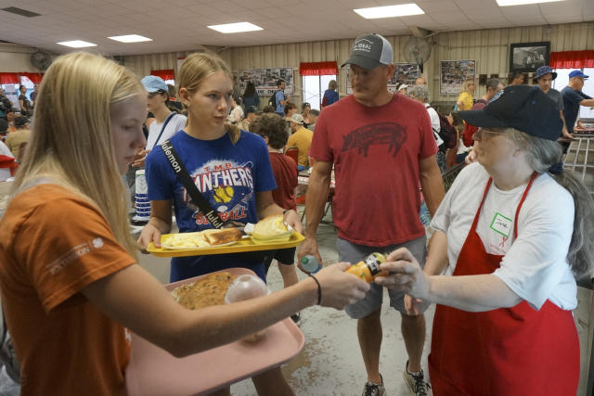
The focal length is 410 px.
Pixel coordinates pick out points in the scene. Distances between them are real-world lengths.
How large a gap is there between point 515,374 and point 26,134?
638cm

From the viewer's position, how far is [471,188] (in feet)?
5.10

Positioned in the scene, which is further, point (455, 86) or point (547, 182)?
point (455, 86)

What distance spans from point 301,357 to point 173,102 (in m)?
5.15

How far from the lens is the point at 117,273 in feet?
2.75

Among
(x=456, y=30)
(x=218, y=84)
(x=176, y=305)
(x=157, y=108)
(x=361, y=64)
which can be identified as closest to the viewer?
(x=176, y=305)

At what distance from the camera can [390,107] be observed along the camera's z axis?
2143 mm

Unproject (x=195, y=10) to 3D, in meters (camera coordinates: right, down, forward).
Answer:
(-2.45, -4.52, 9.84)

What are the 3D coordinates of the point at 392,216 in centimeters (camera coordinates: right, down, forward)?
(49, 10, 212)

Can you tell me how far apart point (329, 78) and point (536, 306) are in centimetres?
1446

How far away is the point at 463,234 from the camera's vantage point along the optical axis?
154cm

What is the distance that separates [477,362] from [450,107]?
40.5 ft

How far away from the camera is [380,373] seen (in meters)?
2.58

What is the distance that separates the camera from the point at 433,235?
5.75ft

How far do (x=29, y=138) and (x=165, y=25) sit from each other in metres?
12.0

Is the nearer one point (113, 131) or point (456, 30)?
point (113, 131)

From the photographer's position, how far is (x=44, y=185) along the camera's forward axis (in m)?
0.85

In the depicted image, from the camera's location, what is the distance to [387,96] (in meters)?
2.17

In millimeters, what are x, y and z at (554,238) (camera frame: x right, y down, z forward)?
(782, 124, 1239)

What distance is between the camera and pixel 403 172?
2.12 m

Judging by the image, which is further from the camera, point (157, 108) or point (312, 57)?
point (312, 57)

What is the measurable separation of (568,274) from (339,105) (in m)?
1.35

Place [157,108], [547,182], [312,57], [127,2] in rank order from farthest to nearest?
[312,57]
[127,2]
[157,108]
[547,182]
